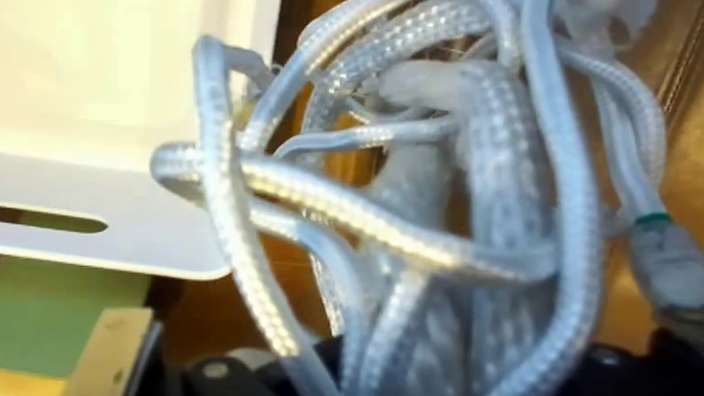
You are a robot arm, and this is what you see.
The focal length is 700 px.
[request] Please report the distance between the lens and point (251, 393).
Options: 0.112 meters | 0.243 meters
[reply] 0.112 meters
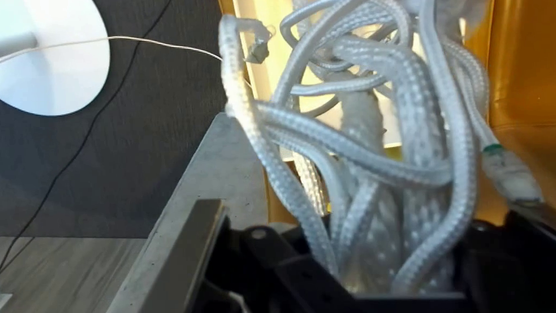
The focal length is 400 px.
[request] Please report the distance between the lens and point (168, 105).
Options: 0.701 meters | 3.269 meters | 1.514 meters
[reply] 1.514 meters
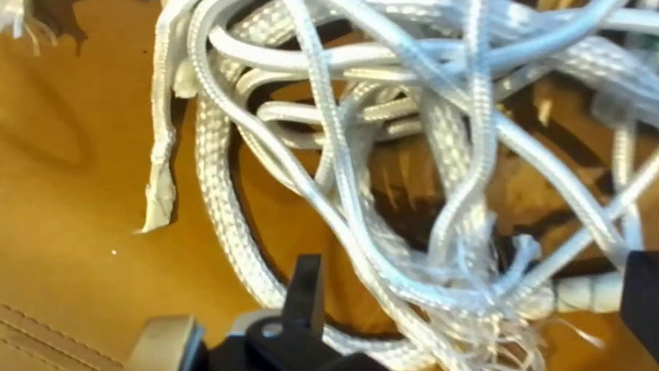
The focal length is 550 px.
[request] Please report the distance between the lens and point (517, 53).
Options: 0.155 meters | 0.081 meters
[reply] 0.155 meters
